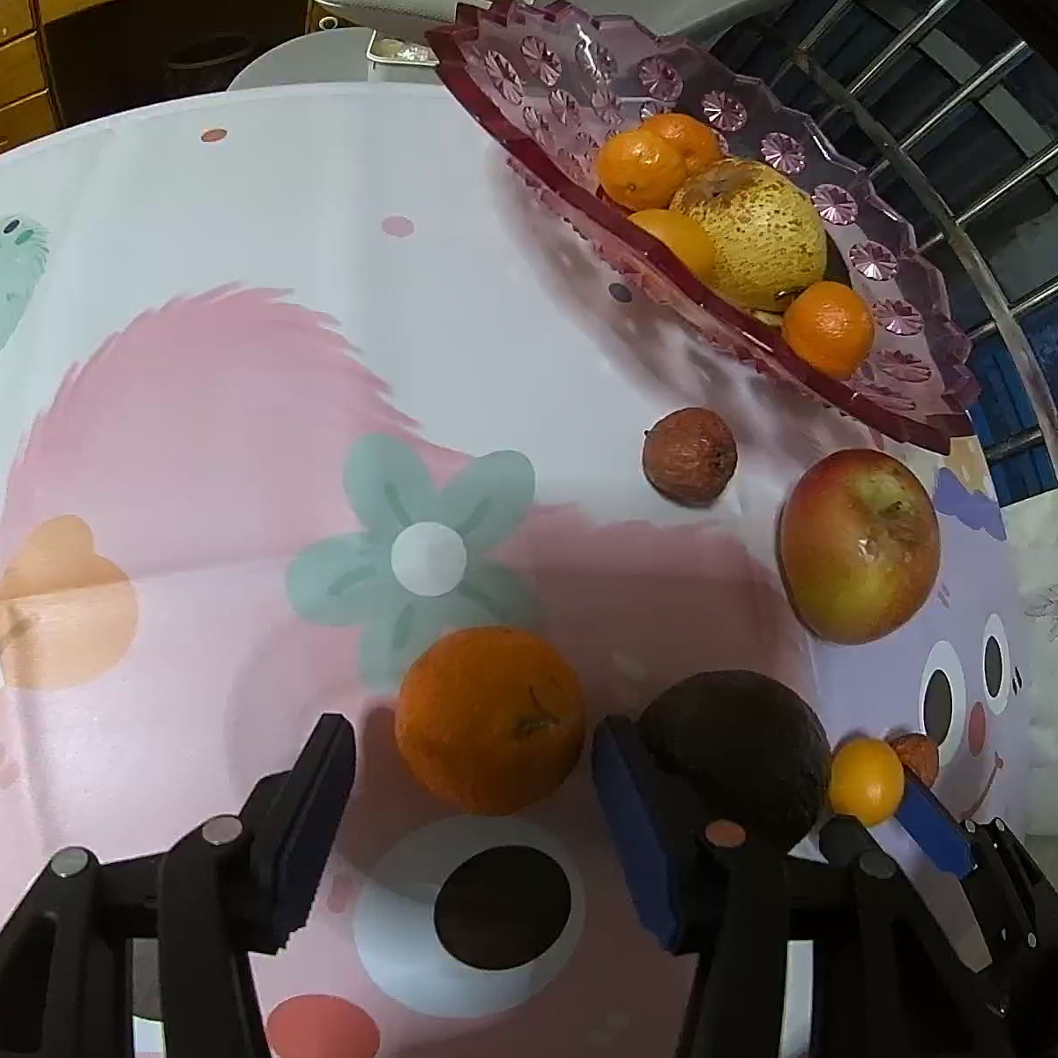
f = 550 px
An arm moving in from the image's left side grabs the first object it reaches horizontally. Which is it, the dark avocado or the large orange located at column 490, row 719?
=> The large orange
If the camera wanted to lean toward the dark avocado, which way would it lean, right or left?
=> Right
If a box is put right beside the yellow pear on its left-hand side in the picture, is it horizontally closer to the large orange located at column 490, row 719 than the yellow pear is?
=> Yes
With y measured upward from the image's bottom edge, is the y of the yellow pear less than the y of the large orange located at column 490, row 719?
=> No
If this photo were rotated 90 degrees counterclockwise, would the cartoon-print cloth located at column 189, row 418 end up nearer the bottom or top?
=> Bottom
